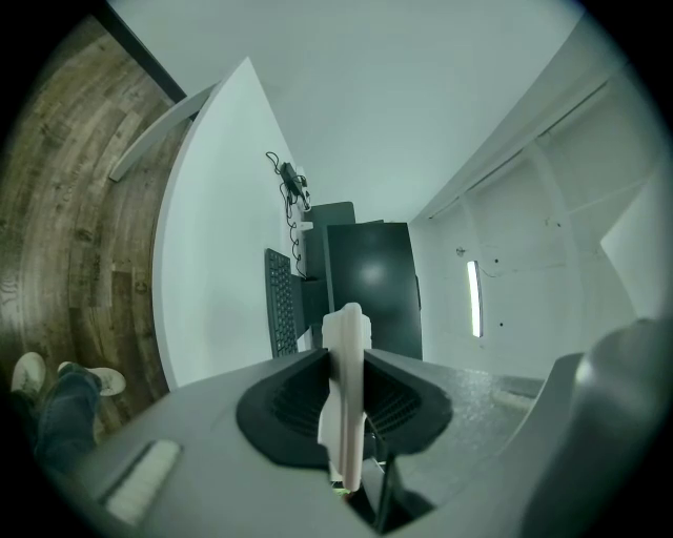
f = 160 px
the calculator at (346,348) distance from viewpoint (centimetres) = 8.9
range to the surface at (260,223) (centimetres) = 32.8
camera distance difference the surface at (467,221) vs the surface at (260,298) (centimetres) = 185.8
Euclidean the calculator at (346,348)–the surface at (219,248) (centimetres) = 22.3
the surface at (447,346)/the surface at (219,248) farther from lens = surface at (447,346)
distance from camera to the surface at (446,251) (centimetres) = 282.0
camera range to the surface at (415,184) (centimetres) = 177.3
